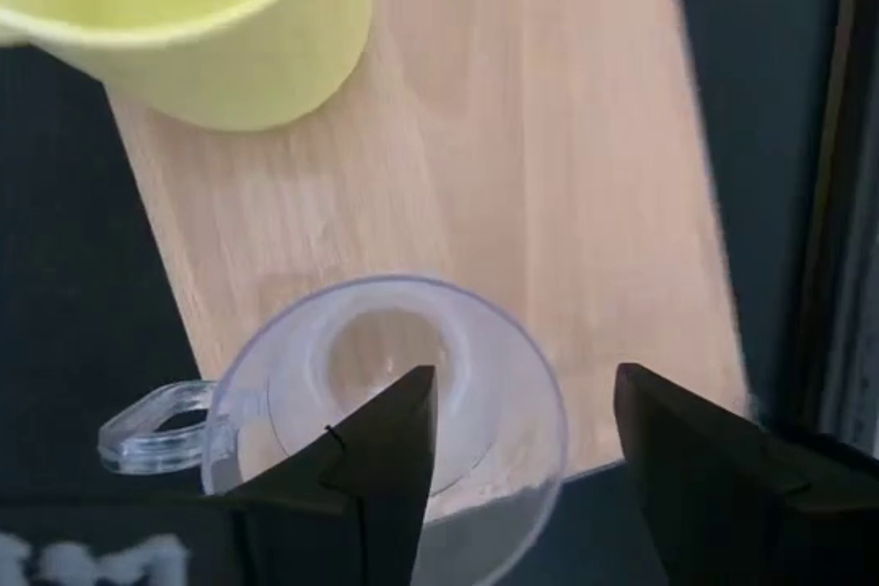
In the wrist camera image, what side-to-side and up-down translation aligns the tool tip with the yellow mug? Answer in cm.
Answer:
5.6 cm left, 6.2 cm up
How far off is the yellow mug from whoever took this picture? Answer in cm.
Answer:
about 9.9 cm
